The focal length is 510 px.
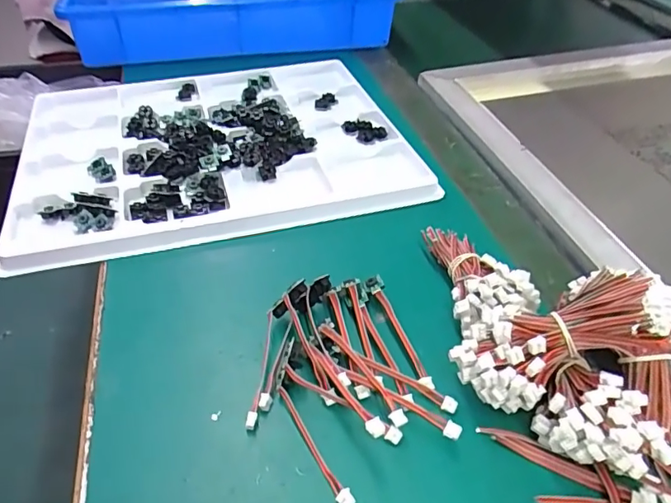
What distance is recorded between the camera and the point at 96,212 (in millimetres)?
399

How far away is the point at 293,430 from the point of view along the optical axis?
29.0 centimetres

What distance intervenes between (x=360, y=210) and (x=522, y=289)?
0.155 meters

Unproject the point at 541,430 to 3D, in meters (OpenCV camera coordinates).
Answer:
(0.108, 0.095, 0.279)

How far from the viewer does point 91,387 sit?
0.986 ft

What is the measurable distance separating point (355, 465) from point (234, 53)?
0.564m

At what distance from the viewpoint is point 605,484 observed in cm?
27.2

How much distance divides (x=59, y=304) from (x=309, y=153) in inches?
16.29

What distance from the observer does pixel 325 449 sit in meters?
0.288

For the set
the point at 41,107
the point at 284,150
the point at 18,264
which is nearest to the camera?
the point at 18,264

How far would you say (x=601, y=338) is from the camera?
0.280 meters

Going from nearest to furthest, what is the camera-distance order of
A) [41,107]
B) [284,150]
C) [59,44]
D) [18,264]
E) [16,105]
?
[18,264]
[284,150]
[41,107]
[16,105]
[59,44]

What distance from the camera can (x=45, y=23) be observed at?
123.0 cm

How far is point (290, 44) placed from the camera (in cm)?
71.3

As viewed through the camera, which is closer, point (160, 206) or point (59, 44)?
point (160, 206)

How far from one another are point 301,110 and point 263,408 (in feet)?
1.259

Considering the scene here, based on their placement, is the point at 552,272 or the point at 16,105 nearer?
the point at 552,272

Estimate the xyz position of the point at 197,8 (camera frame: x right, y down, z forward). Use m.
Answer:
(-0.163, -0.288, 0.590)

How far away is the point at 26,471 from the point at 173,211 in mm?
445

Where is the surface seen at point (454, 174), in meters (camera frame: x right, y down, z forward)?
(0.111, -0.072, 0.487)

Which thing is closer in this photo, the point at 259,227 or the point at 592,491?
the point at 592,491

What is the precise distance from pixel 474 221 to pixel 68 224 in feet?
1.106

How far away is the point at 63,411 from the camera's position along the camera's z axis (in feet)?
2.077
